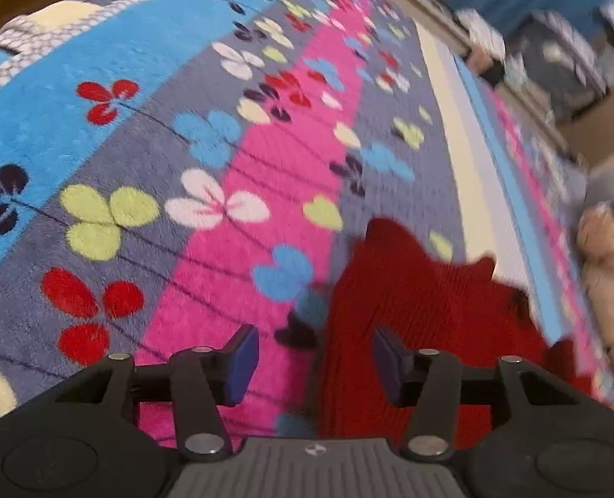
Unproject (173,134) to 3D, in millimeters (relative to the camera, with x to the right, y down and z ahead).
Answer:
(-112, -95, 294)

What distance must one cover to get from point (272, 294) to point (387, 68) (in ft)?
2.024

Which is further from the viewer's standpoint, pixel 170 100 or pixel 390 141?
pixel 390 141

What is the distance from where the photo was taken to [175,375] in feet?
0.283

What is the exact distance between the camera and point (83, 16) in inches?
11.47

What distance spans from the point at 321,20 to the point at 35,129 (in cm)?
61.5

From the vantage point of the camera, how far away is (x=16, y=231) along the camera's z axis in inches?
7.07

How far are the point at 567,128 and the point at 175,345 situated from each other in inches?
102.73

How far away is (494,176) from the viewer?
29.71 inches

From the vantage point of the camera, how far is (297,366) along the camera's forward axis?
0.253 m

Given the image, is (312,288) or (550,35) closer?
(312,288)

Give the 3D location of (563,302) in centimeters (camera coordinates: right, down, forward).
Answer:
(54.7, 11.8, 67.2)

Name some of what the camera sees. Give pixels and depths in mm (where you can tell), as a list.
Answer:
- fleece blanket (238,268): 267 mm
- small red knitted garment (432,309)

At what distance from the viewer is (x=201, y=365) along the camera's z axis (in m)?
0.093

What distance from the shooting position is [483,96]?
1.211 m

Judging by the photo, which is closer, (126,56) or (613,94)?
(126,56)

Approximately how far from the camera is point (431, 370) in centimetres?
9.0

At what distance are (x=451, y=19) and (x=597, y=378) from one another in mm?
1906
